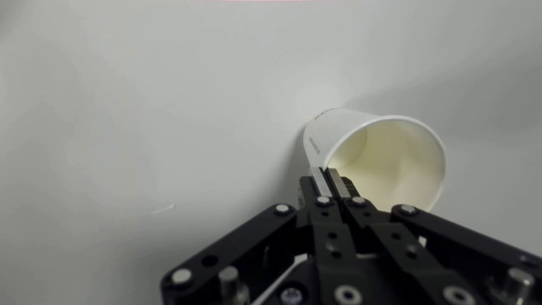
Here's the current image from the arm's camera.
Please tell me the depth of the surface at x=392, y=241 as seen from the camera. Estimated at 9.3 cm.
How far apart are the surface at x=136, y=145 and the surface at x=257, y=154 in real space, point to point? My estimate is 11.3 cm.
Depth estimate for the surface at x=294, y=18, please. 23.5 cm from the camera.
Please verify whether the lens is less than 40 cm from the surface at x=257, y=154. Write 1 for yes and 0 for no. 1
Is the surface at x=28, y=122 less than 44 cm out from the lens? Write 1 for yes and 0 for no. 1
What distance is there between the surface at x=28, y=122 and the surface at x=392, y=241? ~30.2 cm
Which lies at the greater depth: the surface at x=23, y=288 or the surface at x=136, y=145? Looks like the surface at x=23, y=288.
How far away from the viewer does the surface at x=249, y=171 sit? 28.8 cm.
